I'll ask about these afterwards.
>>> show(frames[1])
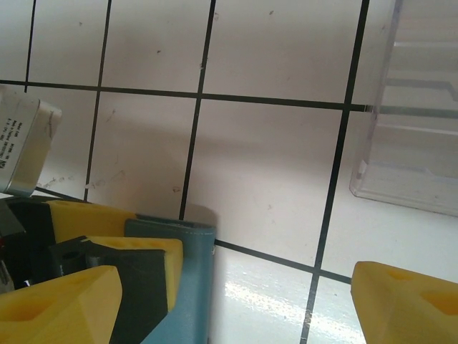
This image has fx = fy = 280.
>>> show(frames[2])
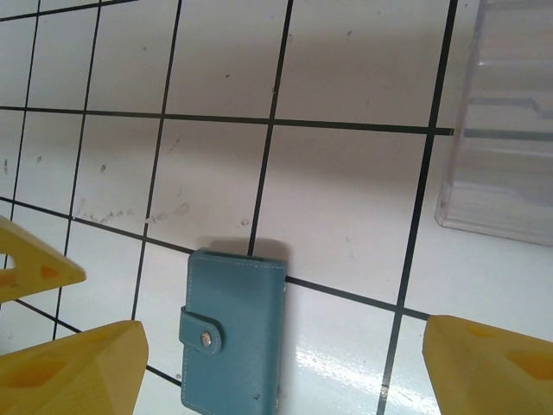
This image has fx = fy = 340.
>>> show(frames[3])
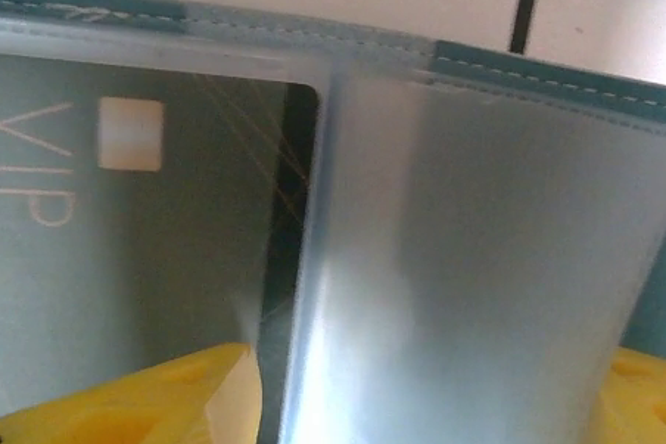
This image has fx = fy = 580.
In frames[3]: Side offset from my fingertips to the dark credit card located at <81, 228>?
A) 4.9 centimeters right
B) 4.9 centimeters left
B)
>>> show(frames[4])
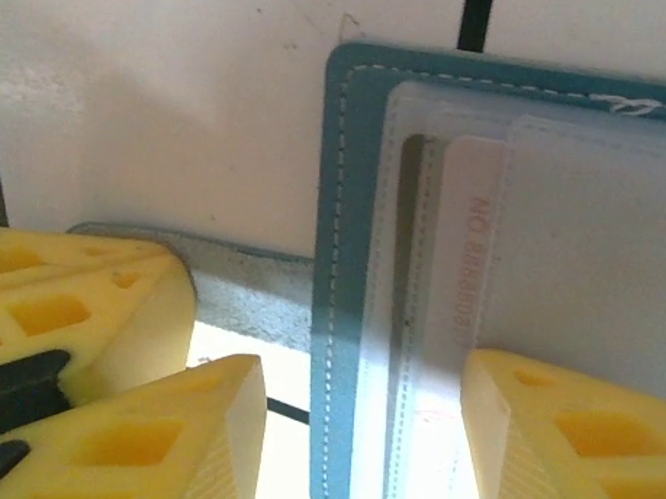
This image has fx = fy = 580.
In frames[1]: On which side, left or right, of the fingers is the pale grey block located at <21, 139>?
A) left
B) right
A)
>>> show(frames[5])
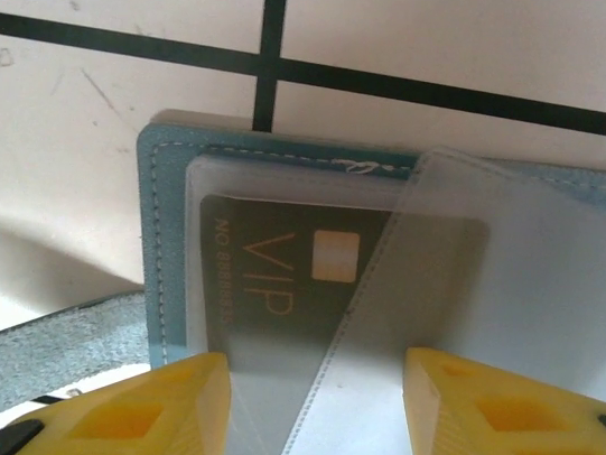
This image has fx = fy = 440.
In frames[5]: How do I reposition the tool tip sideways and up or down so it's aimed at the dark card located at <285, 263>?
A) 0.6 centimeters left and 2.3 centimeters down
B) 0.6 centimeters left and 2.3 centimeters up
B)
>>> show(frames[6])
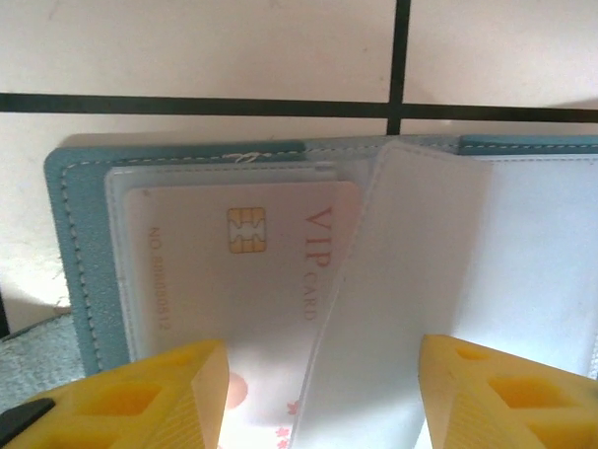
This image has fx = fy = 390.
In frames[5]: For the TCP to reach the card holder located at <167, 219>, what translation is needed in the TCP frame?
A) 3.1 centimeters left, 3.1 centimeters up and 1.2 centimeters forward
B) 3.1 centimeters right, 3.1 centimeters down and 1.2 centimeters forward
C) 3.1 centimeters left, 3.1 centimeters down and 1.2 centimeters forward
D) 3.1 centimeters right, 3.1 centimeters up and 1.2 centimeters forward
A)
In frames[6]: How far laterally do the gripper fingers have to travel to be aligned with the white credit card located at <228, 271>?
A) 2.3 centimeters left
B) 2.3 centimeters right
A)
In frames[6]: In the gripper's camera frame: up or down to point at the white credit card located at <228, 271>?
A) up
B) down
A)
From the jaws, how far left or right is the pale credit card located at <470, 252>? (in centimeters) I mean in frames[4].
1.5 centimeters right
